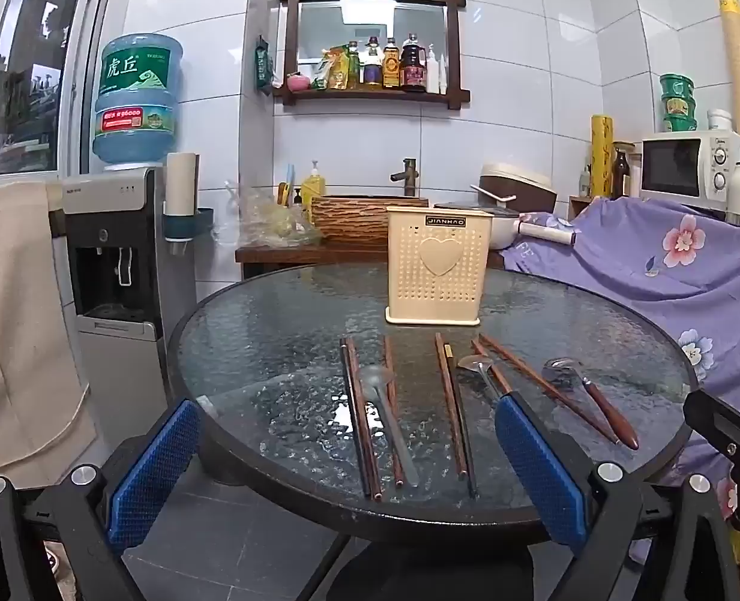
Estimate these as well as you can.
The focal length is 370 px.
In the depth comparison of the surface at (511, 450) and the sink basin at (366, 217), the closer one is the surface at (511, 450).
From where the picture was taken, the cream perforated utensil holder at (435, 266) is about 48.0 cm away.
Comparing the metal spoon at (388, 415) and the surface at (517, 480), the more distant object is the metal spoon at (388, 415).
The distance separating the surface at (517, 480) and the surface at (467, 509) is roughly 4.7 cm.
Along the camera's viewing axis, the wooden-handled spoon at (598, 401) is 28.9 cm out.
